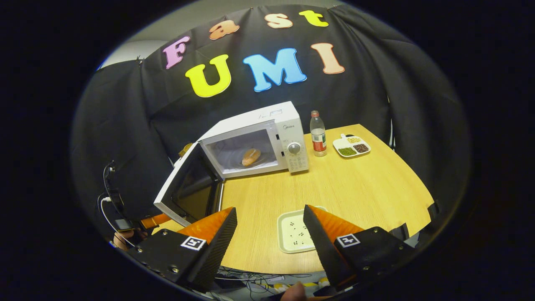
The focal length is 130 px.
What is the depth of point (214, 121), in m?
0.844
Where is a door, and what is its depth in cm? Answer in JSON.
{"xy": [188, 188], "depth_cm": 33.6}
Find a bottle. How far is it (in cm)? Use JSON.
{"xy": [318, 134], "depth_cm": 51.1}
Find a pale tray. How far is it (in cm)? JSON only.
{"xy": [294, 232], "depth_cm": 30.8}
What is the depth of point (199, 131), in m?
0.884
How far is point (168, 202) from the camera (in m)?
0.234
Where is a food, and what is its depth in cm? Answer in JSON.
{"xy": [250, 157], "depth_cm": 60.5}
